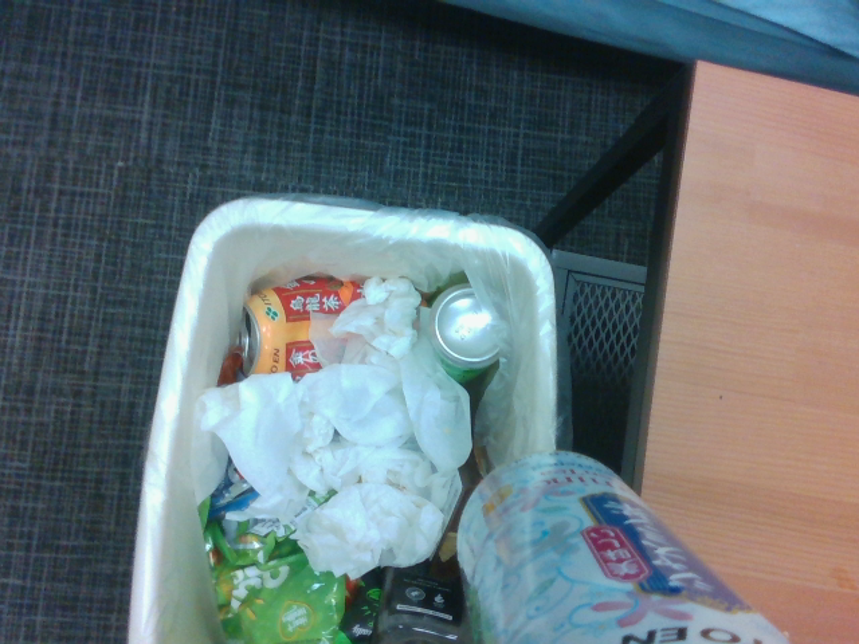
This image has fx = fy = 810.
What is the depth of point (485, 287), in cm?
53.1
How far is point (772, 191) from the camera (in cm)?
42.1
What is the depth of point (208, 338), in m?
0.46
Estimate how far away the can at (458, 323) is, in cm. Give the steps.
Real size ≈ 6.2 cm
Edge pixels: (445, 291), (480, 373)
Apparent size = √((480 - 445)² + (373 - 291)²) = 89 px
Depth = focal length × real size / apparent size = 810 × 6.2 / 89 = 56.4 cm
